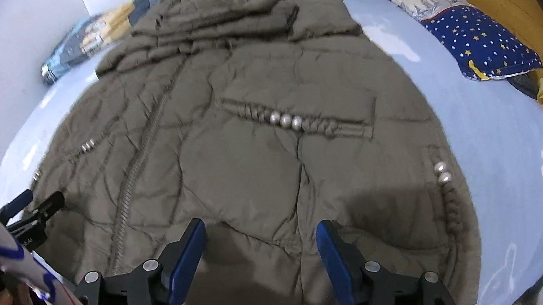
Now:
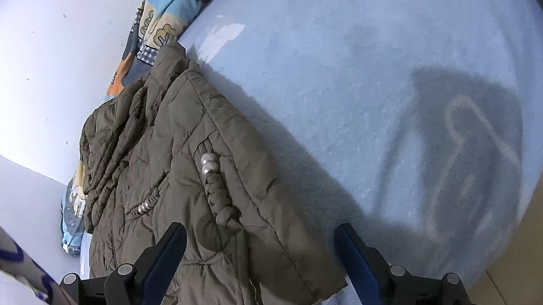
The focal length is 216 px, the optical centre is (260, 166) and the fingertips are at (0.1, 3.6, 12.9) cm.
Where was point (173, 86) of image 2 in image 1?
[359, 43]
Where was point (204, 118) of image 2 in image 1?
[431, 123]
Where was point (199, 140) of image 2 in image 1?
[428, 139]
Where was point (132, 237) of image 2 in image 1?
[230, 137]
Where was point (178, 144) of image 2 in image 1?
[390, 114]
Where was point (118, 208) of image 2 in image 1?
[198, 82]
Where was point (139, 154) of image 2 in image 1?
[275, 56]
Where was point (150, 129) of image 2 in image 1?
[295, 46]
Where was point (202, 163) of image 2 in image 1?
[441, 168]
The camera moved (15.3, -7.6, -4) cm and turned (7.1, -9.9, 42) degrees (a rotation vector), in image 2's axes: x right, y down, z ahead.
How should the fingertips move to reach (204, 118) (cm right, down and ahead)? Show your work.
Match in image 1: (431, 123)
Lens distortion: too large to triangulate
Estimated depth ~ 16.6 cm
Right of the camera ~ -4.5 cm
Down from the camera ~ -3.8 cm
From the fingertips = (right, down, depth) - fingertips = (-4.5, -3.8, 16.6) - (0.1, 3.6, 12.9) = (-4.6, -7.4, 3.7) cm
Between the fingers? no
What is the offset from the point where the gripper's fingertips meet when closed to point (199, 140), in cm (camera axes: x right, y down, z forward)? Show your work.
Match in image 1: (428, 139)
Lens distortion: too large to triangulate
Estimated depth ~ 15.9 cm
Right of the camera = (x - centre x) * depth / focal length = (199 - 260) * 15.9 / 216 = -4.5 cm
Down from the camera = (y - centre y) * depth / focal length = (140 - 166) * 15.9 / 216 = -1.9 cm
From the fingertips = (right, down, depth) - fingertips = (-4.5, -1.9, 15.9) - (0.1, 3.6, 12.9) = (-4.6, -5.5, 3.0) cm
Between the fingers? no
